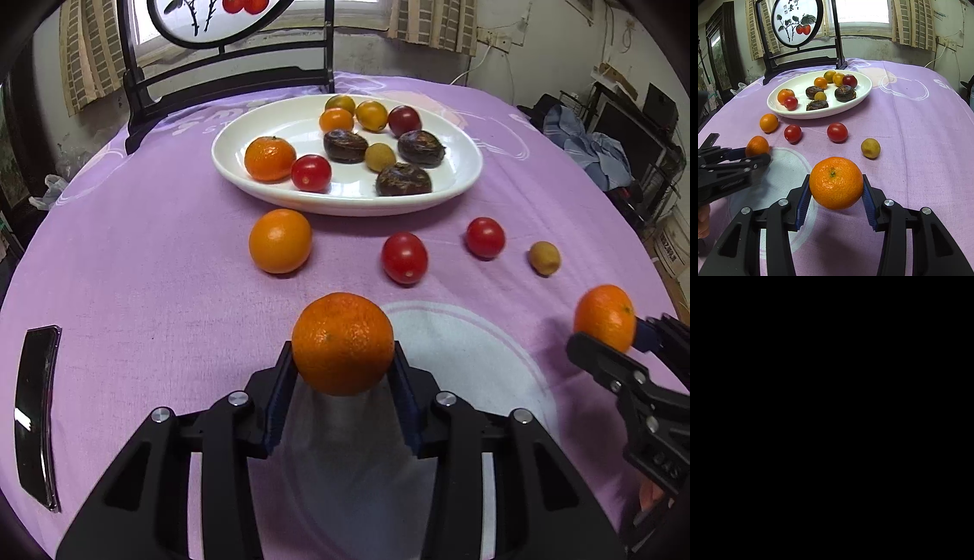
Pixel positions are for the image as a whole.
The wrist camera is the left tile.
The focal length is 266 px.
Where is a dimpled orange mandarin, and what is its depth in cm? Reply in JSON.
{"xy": [343, 343], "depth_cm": 9.9}
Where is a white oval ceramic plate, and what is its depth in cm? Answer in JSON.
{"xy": [268, 125], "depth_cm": 26.2}
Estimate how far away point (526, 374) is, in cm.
12.5
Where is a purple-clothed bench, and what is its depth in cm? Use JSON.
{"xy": [130, 259], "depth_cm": 16.4}
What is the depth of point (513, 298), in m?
0.156
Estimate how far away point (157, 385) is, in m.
0.115
